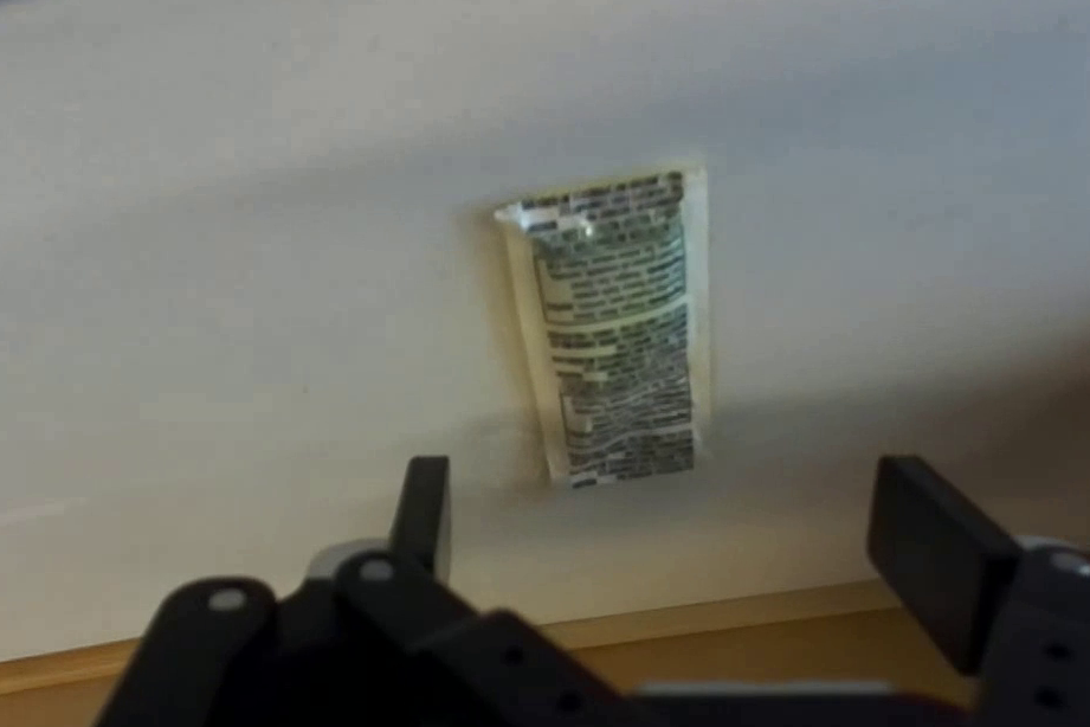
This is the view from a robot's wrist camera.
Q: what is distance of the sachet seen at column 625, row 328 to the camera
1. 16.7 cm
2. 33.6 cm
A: 1.
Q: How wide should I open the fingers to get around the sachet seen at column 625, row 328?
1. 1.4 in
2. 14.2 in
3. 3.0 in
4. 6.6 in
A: 1.
